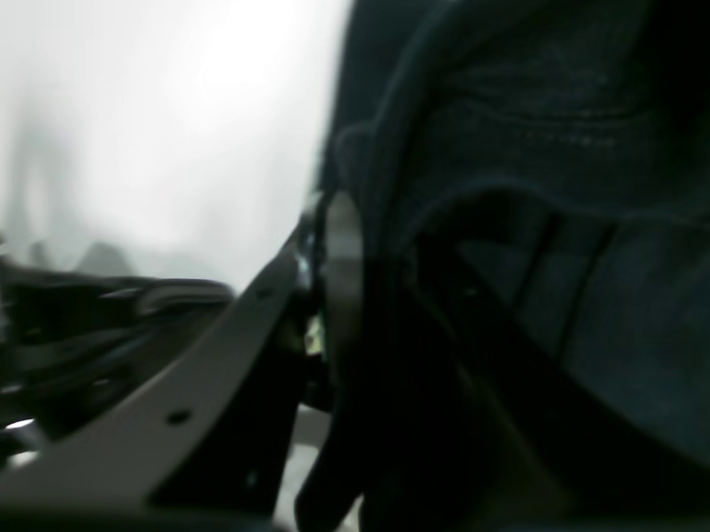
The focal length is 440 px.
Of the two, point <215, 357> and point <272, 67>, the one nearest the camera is point <215, 357>.
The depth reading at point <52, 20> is 24.2 cm.
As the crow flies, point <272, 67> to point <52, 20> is 13.6 cm.
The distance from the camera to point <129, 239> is 24.0 cm.
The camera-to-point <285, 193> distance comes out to 21.3 cm.
